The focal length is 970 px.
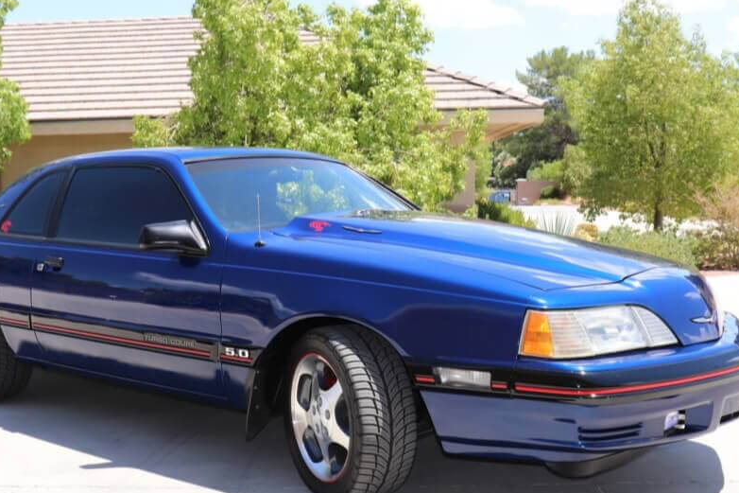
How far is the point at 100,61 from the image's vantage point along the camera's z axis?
64.7 feet

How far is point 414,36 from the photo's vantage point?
1298 centimetres

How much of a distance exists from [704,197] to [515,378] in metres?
15.3

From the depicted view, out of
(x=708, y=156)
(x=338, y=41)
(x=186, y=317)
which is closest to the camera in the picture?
(x=186, y=317)

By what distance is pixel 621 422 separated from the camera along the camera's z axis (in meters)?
3.71

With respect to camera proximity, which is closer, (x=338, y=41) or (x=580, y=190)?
(x=338, y=41)

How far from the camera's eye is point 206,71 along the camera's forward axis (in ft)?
36.7

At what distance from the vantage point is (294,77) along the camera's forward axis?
11.1 metres

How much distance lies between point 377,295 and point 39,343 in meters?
2.47

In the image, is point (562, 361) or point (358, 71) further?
point (358, 71)

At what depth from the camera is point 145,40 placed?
68.5 feet

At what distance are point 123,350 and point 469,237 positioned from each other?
191 centimetres

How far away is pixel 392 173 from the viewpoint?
11.8 meters

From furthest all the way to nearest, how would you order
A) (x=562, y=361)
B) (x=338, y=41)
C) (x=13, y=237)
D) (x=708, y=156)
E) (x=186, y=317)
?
1. (x=708, y=156)
2. (x=338, y=41)
3. (x=13, y=237)
4. (x=186, y=317)
5. (x=562, y=361)

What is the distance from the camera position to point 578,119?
19.8 metres

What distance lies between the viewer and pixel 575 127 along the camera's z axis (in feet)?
70.4

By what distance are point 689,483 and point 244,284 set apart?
7.58ft

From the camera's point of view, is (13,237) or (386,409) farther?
(13,237)

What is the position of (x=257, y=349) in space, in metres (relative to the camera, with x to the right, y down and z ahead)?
(-0.52, 0.47, 4.42)

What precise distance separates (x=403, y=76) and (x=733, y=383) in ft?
28.6

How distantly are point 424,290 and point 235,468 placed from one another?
1.56 meters

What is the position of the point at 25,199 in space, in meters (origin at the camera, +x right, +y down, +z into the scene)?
(-2.11, -0.29, 5.84)

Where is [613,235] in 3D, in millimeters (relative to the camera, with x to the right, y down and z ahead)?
(3788, -174, 15163)
